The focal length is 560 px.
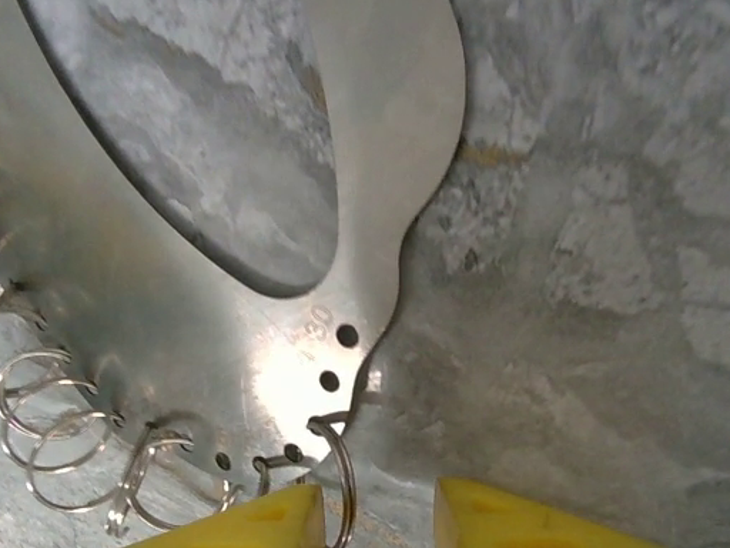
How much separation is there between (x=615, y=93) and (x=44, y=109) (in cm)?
10.4

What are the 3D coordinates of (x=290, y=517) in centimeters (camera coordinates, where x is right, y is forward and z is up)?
(-1.0, 7.6, -3.4)

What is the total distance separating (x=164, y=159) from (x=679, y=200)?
0.275 ft

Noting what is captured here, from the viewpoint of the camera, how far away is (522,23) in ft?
0.236

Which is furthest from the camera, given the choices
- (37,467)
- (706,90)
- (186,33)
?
(37,467)

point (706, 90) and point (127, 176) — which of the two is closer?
point (706, 90)

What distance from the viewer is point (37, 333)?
13.4 cm

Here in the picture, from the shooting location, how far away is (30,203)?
0.399 feet

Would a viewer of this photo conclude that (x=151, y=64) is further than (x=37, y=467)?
No

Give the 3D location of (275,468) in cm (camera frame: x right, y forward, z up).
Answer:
(-1.8, 11.1, -3.9)

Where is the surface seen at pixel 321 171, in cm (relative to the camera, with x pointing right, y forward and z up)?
(-0.7, 9.0, 1.6)

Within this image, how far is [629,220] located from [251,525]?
65mm

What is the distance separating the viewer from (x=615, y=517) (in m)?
0.084

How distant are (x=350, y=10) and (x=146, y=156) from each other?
0.048 meters

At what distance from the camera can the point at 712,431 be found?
7.5 cm

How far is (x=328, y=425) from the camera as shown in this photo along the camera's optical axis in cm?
10.1

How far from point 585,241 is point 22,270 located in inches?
4.80

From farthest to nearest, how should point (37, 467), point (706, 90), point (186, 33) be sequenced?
1. point (37, 467)
2. point (186, 33)
3. point (706, 90)

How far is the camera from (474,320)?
0.085 m

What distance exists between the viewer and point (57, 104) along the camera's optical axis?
110 mm

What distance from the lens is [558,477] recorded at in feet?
0.283

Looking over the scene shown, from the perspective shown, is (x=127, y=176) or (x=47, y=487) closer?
(x=127, y=176)

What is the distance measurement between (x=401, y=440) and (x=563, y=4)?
7.1 centimetres
